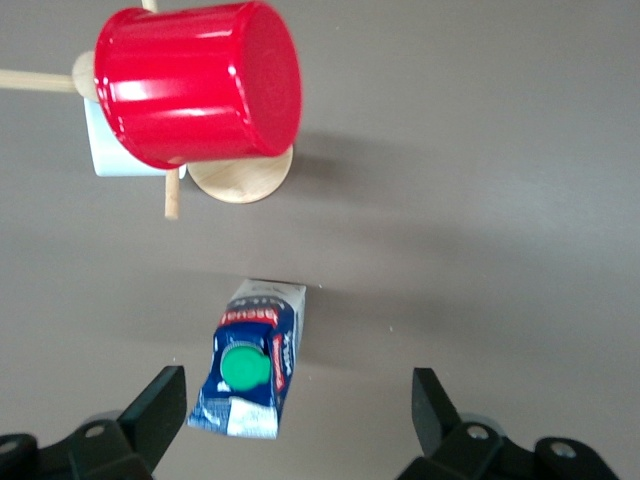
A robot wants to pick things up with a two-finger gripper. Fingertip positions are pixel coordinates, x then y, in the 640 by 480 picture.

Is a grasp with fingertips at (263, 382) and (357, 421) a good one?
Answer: No

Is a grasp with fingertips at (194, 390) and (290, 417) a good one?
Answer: Yes

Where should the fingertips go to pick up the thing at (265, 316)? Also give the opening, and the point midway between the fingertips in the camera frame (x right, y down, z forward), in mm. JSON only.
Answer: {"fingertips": [[201, 349], [297, 386]], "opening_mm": 83, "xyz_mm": [-59, 100, 312]}

